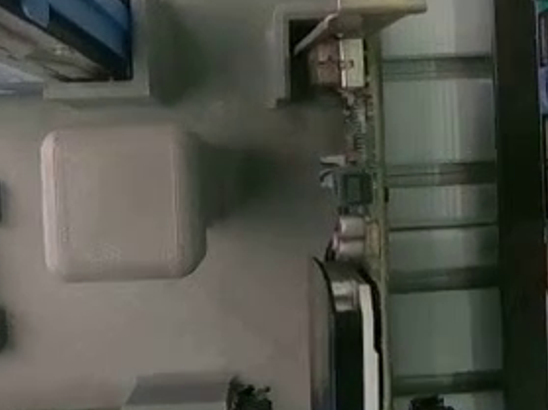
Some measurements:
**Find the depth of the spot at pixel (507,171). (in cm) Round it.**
approx. 27 centimetres

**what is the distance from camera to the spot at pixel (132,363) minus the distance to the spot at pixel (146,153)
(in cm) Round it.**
approx. 15 centimetres

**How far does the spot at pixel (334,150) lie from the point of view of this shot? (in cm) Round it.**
approx. 28 centimetres

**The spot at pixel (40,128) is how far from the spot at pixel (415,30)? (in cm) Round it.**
approx. 14 centimetres

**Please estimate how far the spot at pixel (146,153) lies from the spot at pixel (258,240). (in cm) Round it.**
approx. 15 centimetres

